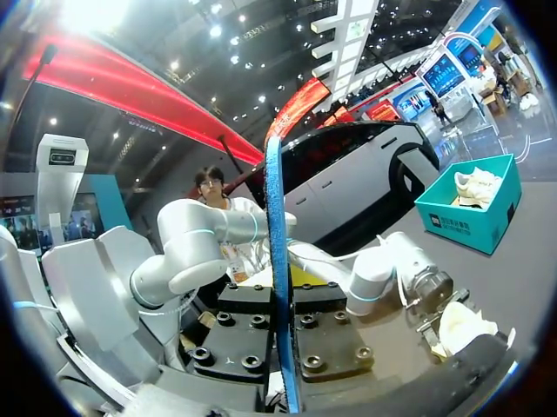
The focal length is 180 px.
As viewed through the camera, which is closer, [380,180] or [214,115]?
[380,180]

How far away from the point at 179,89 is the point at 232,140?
9.023 feet

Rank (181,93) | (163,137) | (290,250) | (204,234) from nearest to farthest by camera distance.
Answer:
1. (204,234)
2. (290,250)
3. (181,93)
4. (163,137)

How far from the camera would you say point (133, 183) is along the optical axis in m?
5.323

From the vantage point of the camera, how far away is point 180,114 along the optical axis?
4.374m

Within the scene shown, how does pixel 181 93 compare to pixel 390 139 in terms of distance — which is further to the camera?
pixel 181 93

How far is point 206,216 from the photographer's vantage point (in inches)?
14.88

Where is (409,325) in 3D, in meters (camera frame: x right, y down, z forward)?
(0.307, 0.303, 0.286)

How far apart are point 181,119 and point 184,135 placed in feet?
2.716

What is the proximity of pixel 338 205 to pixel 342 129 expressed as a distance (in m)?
1.111

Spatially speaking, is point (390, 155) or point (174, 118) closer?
point (390, 155)

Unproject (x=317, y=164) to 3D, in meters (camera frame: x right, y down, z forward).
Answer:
(0.495, -0.503, 2.561)

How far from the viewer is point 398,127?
2300mm

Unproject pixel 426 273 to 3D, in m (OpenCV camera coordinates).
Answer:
(0.311, 0.159, 0.286)

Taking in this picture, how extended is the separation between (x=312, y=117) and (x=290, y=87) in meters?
1.537

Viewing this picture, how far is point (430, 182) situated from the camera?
686 mm

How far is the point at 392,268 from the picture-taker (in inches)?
14.58

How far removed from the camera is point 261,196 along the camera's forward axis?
2737 millimetres

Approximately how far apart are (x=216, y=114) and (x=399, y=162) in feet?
18.591

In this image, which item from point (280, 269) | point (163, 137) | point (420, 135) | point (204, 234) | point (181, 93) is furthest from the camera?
point (163, 137)

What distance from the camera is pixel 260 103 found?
20.195 ft

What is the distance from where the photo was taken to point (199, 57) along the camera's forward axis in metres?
3.522

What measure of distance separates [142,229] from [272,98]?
281.51 inches
